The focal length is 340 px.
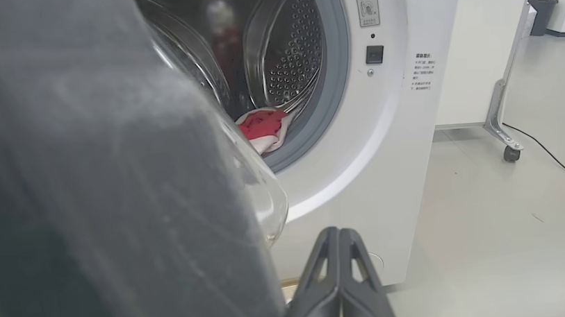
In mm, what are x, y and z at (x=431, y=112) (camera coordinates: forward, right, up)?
(437, 195, 61)

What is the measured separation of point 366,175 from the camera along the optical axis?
47.3 cm

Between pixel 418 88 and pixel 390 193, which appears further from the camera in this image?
pixel 390 193

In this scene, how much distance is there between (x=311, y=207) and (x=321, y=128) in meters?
0.118

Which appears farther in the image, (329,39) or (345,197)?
(345,197)

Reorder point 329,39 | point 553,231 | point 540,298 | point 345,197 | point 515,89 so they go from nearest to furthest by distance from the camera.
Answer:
point 329,39 → point 345,197 → point 540,298 → point 553,231 → point 515,89

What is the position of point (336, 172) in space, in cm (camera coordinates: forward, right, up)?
(47.9, 7.6, -2.1)

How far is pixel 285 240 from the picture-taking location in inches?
20.35

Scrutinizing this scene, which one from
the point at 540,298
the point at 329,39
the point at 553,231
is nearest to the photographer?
the point at 329,39

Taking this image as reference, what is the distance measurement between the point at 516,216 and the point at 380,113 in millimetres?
666

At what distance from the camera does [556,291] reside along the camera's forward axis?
60.5 cm

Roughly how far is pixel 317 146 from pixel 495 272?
0.534 m

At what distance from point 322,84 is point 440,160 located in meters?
0.845

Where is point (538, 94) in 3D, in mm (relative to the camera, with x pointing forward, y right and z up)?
(1645, 1329, 344)

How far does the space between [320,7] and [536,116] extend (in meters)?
1.486

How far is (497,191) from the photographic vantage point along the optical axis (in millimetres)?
936

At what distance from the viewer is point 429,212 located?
0.865m

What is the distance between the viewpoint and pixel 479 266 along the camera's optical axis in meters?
0.688

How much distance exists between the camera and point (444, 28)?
0.387m

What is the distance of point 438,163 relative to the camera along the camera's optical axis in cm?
109.4

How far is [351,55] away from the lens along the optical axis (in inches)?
16.27

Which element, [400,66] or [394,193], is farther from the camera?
[394,193]

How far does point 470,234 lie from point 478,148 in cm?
52.7
